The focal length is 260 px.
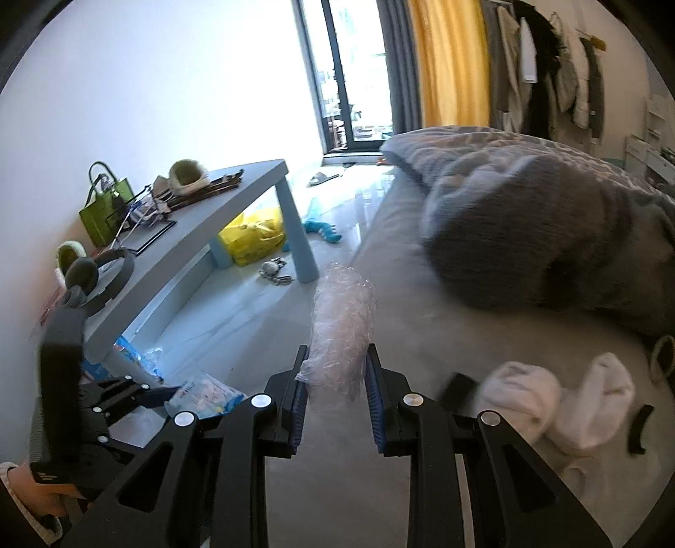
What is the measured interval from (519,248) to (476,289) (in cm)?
5.7

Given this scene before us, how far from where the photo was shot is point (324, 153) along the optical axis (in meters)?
2.089

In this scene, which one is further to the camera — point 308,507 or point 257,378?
point 257,378

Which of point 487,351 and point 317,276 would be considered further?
point 317,276

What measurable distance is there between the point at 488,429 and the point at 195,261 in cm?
120.6

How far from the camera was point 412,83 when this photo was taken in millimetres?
1221

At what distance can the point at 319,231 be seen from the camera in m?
1.206

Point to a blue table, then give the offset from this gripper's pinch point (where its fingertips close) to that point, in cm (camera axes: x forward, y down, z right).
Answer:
(203, 236), offset (34.0, -13.5, -27.2)

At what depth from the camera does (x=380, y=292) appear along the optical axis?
0.858 ft

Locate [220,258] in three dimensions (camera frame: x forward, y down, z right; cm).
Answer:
(110.8, -12.3, -53.6)

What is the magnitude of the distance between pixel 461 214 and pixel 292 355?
0.662 meters

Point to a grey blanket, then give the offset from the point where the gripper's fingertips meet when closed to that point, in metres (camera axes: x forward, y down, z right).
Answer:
[549, 236], offset (0.011, -0.072, 0.154)

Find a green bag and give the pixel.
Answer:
[103,206]

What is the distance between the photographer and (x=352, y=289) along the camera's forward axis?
12.3 centimetres

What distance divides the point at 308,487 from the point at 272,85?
1.866 m

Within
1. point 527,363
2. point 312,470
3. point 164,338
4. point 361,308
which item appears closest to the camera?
point 361,308

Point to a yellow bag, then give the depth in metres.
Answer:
(253, 236), 1.077 metres

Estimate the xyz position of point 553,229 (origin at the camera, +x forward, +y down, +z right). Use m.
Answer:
(0.138, -0.040, 0.159)

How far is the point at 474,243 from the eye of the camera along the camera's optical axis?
0.171 meters

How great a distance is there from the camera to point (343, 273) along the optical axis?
13.2 cm

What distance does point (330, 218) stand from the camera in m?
1.305
